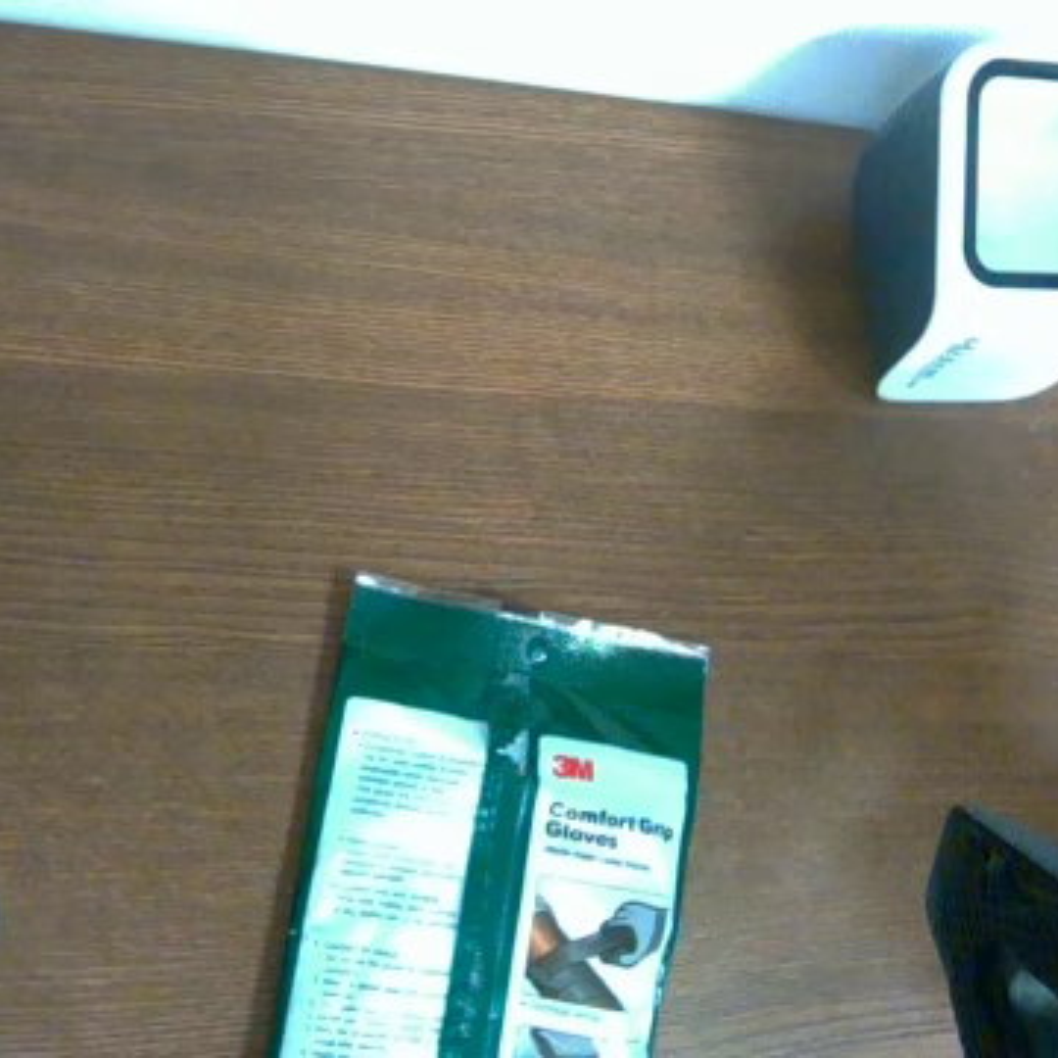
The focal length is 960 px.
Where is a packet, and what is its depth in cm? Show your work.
Location: (506, 783)
Endpoints: (312, 814), (680, 875)
Apparent span = √((680 − 312)² + (875 − 814)²) = 373 px
Real span ≈ 13.4 cm
Distance from the camera = focal length × real span ÷ apparent span = 960 × 13.4 ÷ 373 = 34.5 cm
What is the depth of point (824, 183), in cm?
44.5
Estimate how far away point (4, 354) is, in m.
0.349
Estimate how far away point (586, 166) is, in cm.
42.0
